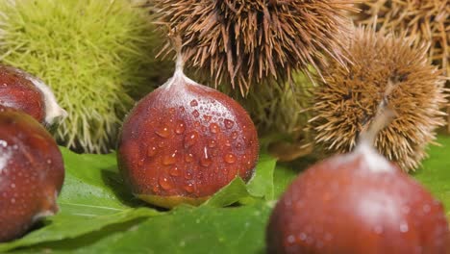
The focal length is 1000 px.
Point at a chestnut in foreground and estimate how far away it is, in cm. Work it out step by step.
Location: (185, 142)
Opposite edges: (119, 167), (250, 121)
Span in pixels = √((250 - 119)² + (167 - 121)²) = 139 px
Actual span ≈ 3.0 cm
Distance = focal length · actual span / span in pixels = 1000 · 3.0 / 139 = 21.6 cm
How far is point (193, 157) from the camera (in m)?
0.216
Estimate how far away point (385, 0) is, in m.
0.270
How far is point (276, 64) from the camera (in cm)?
23.9
